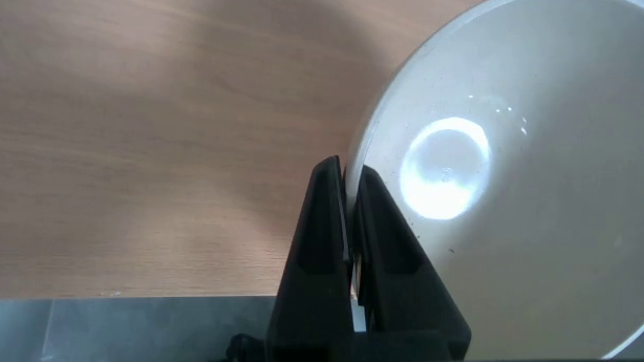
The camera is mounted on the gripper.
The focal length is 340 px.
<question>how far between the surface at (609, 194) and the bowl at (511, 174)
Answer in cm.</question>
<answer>About 4.0 cm.</answer>
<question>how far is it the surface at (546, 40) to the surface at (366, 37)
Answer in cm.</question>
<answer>About 11.3 cm.</answer>
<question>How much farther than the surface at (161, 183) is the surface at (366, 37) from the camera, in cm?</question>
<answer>Something like 6.0 cm.</answer>
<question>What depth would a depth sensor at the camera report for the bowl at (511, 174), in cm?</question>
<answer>Depth: 17.1 cm.</answer>
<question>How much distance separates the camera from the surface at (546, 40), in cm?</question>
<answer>13.0 cm or so.</answer>
